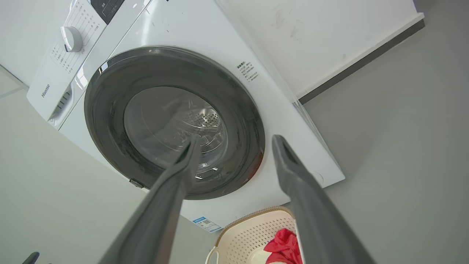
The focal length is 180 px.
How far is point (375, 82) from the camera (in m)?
0.80
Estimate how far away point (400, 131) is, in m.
0.58
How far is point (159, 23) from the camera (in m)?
0.36
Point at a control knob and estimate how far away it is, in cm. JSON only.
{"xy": [71, 37], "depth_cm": 38.4}
